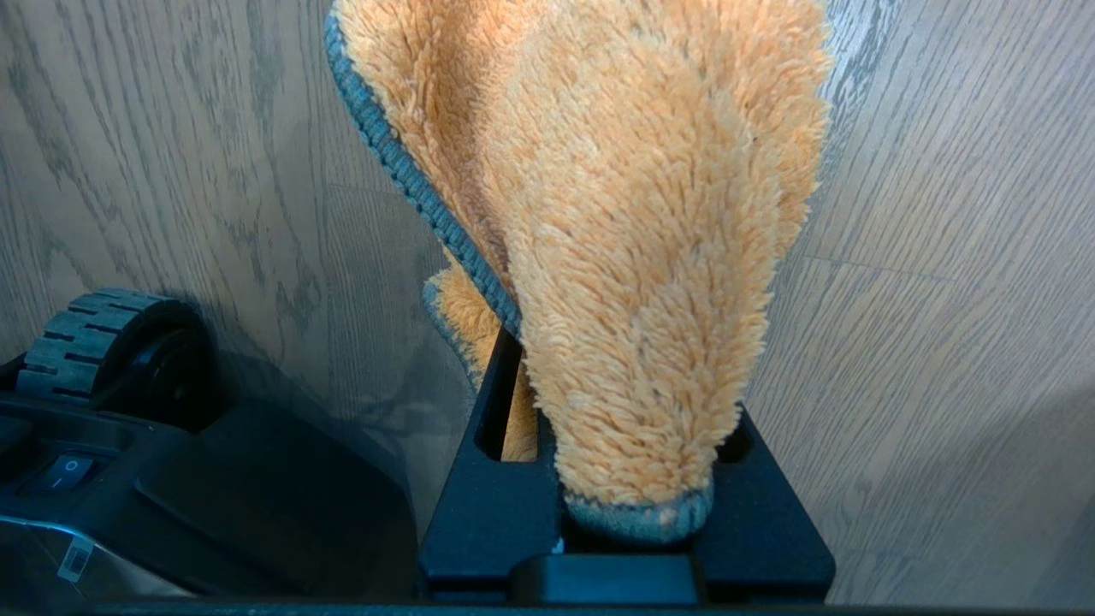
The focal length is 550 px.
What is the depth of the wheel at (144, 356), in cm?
40.9
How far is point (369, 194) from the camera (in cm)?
41.6
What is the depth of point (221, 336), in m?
0.483
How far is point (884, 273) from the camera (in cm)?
39.9
